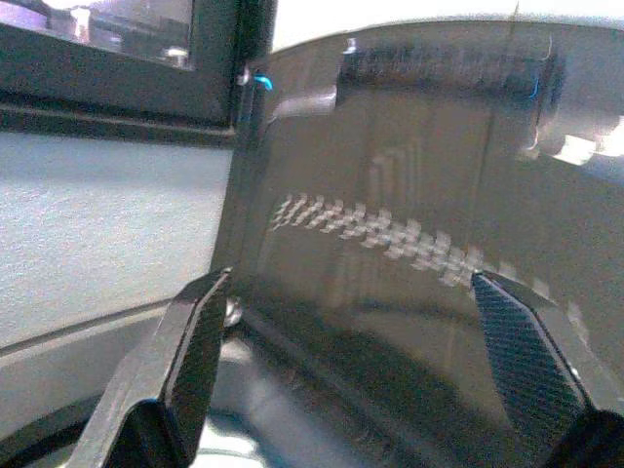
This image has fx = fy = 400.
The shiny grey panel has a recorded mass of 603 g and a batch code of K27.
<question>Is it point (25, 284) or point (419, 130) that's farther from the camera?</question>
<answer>point (25, 284)</answer>
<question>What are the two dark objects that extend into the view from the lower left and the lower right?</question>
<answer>They are the fingers of a gripper.</answer>
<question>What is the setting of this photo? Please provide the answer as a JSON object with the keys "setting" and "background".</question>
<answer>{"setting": "indoors", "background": "pale wall"}</answer>
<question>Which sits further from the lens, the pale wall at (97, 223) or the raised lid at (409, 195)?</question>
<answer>pale wall</answer>
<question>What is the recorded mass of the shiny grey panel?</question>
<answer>603 g</answer>
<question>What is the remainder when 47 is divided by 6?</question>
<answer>The remainder is 5.</answer>
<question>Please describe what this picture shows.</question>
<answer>The picture shows a close, slightly blurred view of a large, shiny, dark grey panel that resembles a raised lid, with a pale wall to its left and two gripper fingers in the foreground.</answer>
